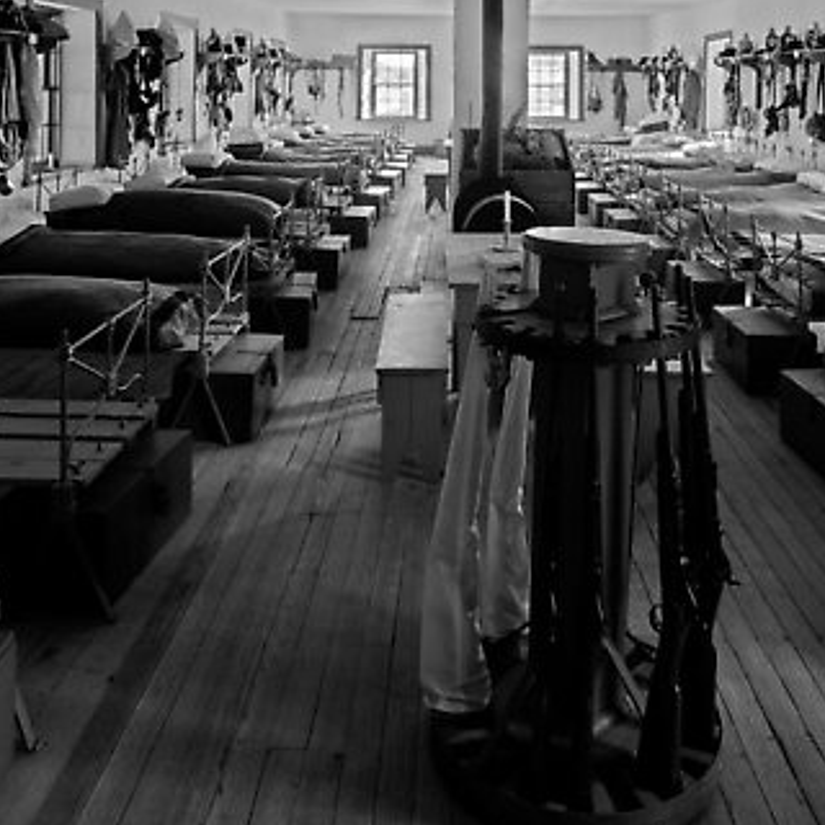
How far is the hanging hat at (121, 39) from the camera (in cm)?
1121.1
